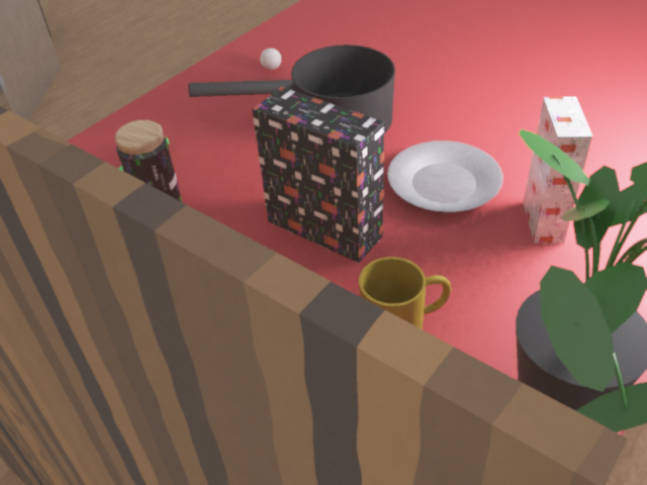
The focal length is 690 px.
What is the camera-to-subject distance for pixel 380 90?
1.085 metres

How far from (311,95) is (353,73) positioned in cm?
16.9

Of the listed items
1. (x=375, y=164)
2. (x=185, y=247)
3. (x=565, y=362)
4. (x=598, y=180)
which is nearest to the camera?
(x=185, y=247)

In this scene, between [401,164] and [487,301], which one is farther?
[401,164]

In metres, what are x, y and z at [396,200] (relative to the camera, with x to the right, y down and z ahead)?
(0.110, -0.063, 1.033)

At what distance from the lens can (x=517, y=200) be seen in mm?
1020

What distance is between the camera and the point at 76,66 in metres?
2.601

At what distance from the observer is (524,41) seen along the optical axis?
1357 millimetres

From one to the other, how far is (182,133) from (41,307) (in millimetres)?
738

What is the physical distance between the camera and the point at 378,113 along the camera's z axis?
111.3 centimetres

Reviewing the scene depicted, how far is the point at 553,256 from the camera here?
93.5 centimetres

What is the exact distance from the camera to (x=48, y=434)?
82.0cm

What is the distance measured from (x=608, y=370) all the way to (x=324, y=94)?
841mm

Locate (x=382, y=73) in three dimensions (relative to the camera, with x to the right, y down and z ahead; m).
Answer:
(0.101, -0.290, 1.183)

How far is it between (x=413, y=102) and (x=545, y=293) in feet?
2.439

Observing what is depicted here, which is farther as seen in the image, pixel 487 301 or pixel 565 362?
pixel 487 301

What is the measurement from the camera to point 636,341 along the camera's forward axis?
0.681 metres
